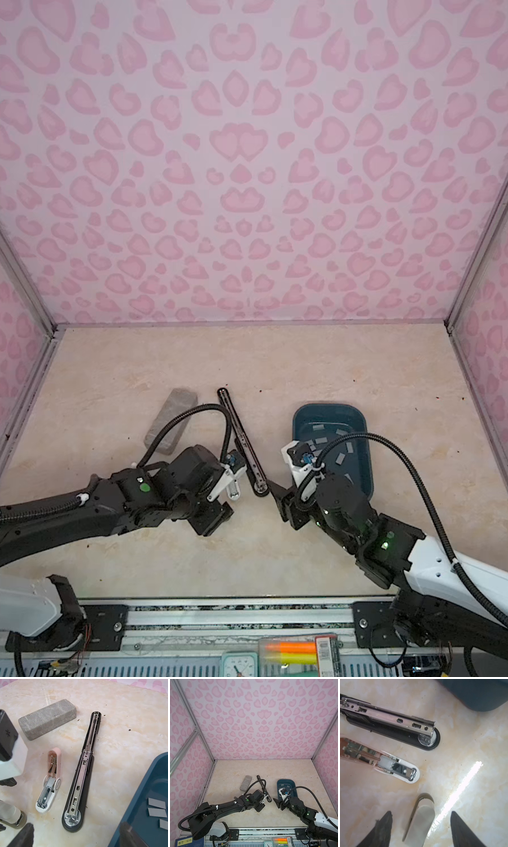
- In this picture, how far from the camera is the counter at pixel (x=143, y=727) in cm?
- Depth: 36.7 centimeters.
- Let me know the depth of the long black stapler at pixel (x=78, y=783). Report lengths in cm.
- Close to 24.3 centimeters.
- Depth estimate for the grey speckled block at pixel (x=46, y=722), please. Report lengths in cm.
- The camera is 34.2 centimeters from the grey speckled block at pixel (x=46, y=722).
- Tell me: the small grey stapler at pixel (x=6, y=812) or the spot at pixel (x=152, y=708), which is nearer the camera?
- The small grey stapler at pixel (x=6, y=812) is nearer the lens.
